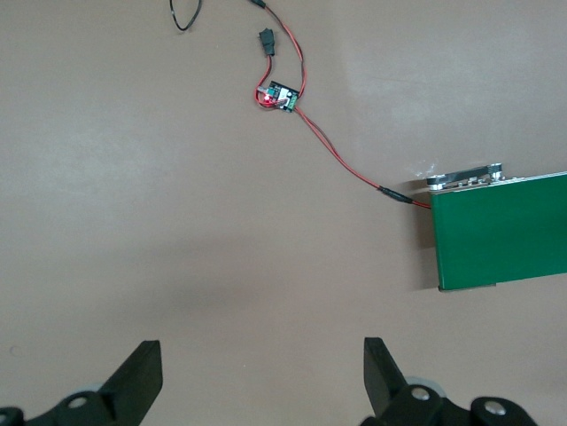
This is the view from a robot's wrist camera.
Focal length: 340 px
Question: Estimate the camera's range to the surface at (x=52, y=13). Answer in inches. A rough figure will do. Don't use digits.
Answer: twenty-two inches

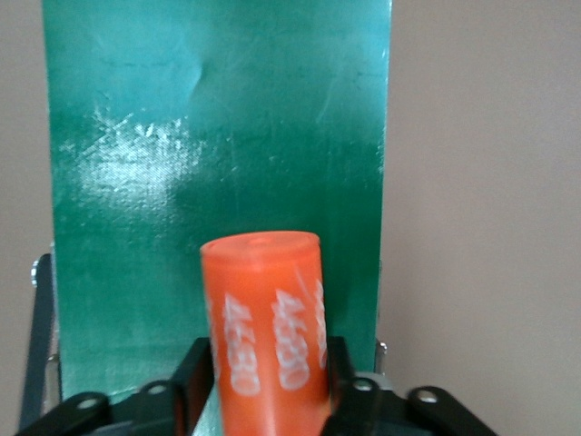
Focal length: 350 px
Question: Estimate the camera's range to the surface at (x=4, y=151). Answer in inches. A rough figure will do. Don't use digits.
Answer: eight inches

